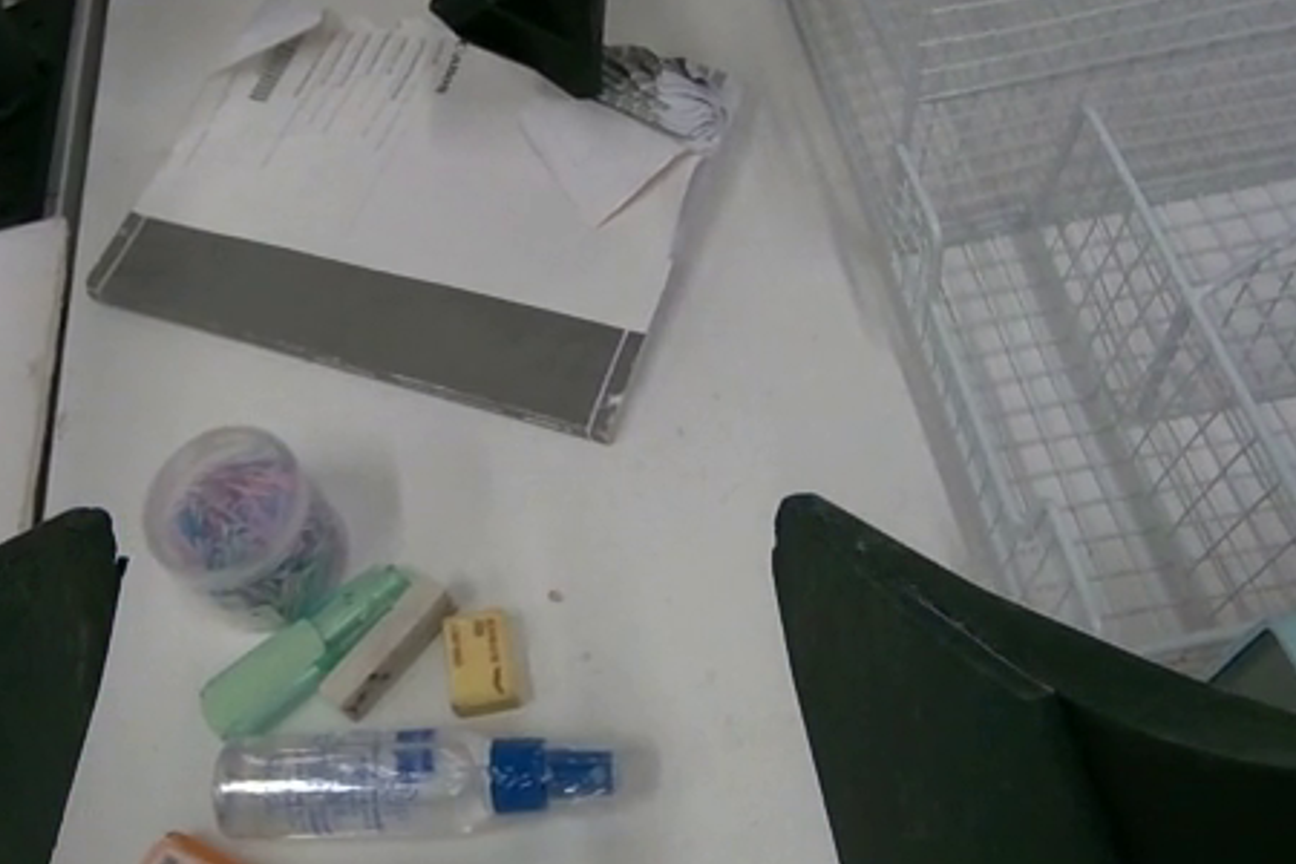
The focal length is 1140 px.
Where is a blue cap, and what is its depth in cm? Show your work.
Pixel: (531, 776)
Endpoints: (491, 777), (612, 777)
Size in pixels = 612 − 491 = 121 px
Physical size ≈ 3.7 cm
Distance from the camera = focal length × physical size ÷ size in pixels = 1140 × 3.7 ÷ 121 = 34.9 cm
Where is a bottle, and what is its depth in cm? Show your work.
Pixel: (367, 779)
Endpoints: (214, 787), (614, 777)
Size in pixels = √((614 − 214)² + (787 − 777)²) = 400 px
Physical size ≈ 12.8 cm
Distance from the camera = focal length × physical size ÷ size in pixels = 1140 × 12.8 ÷ 400 = 36.5 cm
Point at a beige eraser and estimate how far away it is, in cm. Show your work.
Pixel: (482, 649)
Endpoints: (477, 615), (488, 712)
Size in pixels = √((488 − 477)² + (712 − 615)²) = 98 px
Physical size ≈ 3.3 cm
Distance from the camera = focal length × physical size ÷ size in pixels = 1140 × 3.3 ÷ 98 = 38.4 cm
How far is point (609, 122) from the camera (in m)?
0.47
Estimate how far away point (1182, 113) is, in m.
0.45
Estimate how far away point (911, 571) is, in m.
0.11
